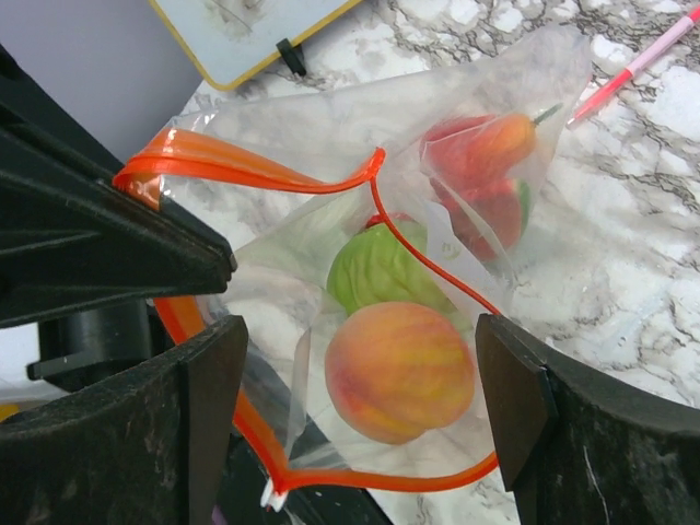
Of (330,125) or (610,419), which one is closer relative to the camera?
(610,419)

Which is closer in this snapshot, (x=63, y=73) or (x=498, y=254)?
(x=498, y=254)

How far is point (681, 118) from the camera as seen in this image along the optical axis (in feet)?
0.976

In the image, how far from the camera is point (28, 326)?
350 millimetres

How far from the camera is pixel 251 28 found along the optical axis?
1.527 ft

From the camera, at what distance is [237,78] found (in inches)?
19.43

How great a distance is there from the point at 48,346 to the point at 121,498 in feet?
1.048

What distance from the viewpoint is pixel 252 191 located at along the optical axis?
48.7 centimetres

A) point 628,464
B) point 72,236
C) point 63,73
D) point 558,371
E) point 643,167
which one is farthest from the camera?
point 63,73

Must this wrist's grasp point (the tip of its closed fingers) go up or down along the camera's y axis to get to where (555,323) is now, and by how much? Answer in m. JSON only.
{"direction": "down", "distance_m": 0.022}

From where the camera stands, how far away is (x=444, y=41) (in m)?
0.406

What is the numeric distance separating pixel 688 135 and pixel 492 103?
0.139m

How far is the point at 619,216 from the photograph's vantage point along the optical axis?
0.306 m

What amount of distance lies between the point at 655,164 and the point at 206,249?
0.299m

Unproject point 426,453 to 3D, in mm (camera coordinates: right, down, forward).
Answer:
(56, 139, 341)

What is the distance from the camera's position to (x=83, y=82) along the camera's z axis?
532mm

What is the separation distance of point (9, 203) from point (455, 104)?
0.329 meters

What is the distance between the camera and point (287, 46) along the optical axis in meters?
0.458

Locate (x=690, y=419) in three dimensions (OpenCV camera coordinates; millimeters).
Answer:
(47, 22, 61)

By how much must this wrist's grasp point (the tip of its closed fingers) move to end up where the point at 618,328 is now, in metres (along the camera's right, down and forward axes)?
(0.170, 0.023, 0.144)

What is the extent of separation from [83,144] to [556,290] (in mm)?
287

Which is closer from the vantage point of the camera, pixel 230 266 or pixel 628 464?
pixel 628 464

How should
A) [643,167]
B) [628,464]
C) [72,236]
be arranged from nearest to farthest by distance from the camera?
[628,464], [72,236], [643,167]

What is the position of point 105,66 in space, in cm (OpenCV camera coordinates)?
(-26.6, -21.5, 53.5)

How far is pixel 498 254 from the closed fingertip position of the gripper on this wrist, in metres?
0.216

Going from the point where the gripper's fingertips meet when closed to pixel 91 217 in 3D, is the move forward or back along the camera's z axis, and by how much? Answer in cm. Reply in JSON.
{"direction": "back", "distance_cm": 2.0}

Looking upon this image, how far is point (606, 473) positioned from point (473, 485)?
0.288 metres
